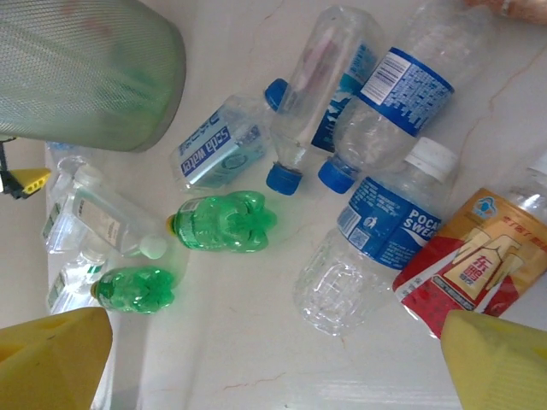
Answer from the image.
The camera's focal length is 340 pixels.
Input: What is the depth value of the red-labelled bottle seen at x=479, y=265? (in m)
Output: It's about 0.195 m away.
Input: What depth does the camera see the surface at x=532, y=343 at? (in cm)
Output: About 7.1 cm from the camera.
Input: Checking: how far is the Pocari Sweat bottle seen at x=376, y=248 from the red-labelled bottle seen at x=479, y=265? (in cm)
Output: Around 6.1 cm.
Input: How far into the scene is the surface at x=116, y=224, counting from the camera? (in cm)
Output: That's 44.8 cm.
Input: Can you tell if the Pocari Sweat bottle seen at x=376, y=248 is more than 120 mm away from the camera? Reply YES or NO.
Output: YES
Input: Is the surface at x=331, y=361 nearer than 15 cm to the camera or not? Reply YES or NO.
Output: NO
